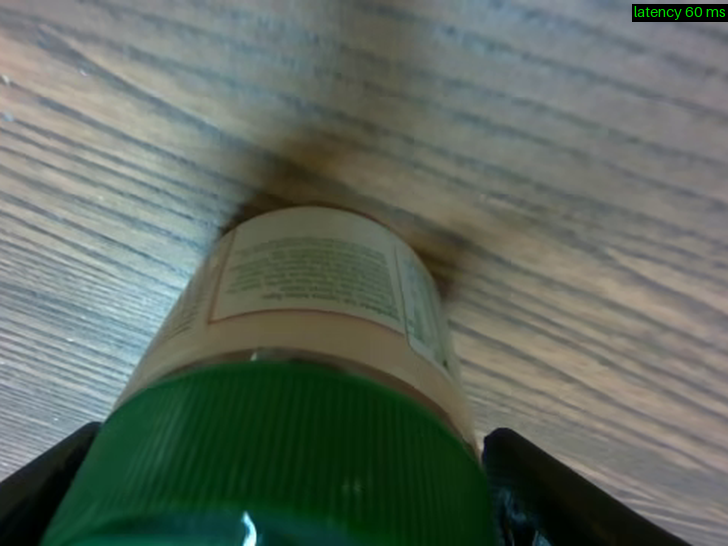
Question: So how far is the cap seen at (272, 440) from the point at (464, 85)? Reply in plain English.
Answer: My estimate is 0.086 m.

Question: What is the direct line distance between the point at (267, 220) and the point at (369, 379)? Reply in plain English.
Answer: roughly 0.058 m

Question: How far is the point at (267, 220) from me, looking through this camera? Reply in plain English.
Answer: About 0.114 m.

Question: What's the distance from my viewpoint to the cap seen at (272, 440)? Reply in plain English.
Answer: Somewhere near 0.057 m.

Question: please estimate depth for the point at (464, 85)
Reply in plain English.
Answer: Roughly 0.109 m from the viewpoint.

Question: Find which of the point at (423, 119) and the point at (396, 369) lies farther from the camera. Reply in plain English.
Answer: The point at (423, 119) is farther.

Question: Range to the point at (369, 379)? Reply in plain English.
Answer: The depth is 0.069 m.

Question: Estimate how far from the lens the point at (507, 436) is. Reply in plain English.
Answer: The camera is 0.090 m from the point at (507, 436).

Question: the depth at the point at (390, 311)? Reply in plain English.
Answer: 0.086 m or so.

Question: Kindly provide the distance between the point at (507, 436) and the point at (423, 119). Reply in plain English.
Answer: About 0.069 m, straight-line.

